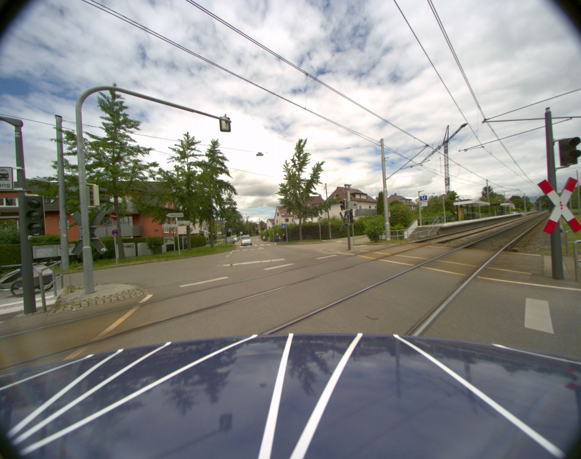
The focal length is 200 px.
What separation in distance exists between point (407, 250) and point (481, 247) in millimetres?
4918

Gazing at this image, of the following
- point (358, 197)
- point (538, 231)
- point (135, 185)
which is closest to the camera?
point (135, 185)

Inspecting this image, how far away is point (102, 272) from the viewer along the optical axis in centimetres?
1177

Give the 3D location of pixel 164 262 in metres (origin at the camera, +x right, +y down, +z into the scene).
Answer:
(-9.11, 2.17, 14.59)

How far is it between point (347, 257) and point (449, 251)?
17.2 ft

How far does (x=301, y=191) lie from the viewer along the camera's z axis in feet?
88.2

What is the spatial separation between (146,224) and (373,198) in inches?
1837

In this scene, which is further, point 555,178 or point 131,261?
point 131,261

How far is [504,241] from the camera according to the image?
14.5m

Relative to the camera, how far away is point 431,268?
23.2 feet

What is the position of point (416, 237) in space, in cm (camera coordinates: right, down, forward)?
(1307, 63, 2139)

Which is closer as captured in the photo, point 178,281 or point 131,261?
point 178,281

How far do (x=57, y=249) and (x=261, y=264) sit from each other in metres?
15.7

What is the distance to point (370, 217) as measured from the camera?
36.6 metres

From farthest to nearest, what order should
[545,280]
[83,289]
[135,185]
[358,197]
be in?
1. [358,197]
2. [135,185]
3. [83,289]
4. [545,280]

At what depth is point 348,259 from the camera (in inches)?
393

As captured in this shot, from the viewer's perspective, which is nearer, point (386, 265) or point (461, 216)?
point (386, 265)

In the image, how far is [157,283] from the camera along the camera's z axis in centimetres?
760

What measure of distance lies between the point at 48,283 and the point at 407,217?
25.0 meters

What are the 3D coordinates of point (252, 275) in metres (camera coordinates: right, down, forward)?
(-1.48, 1.66, 7.81)

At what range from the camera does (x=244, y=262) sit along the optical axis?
11.5 m

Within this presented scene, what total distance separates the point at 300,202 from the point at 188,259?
14090 millimetres

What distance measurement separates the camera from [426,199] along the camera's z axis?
76.1ft
